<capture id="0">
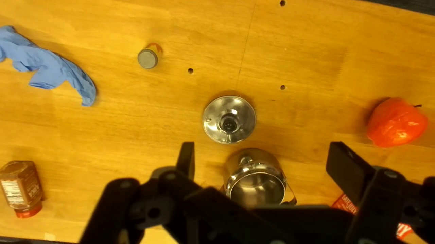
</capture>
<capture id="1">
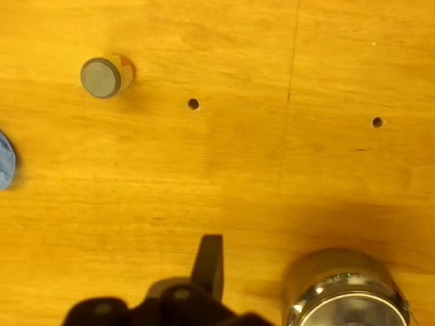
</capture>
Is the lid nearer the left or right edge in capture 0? Left
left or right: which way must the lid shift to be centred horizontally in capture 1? Right
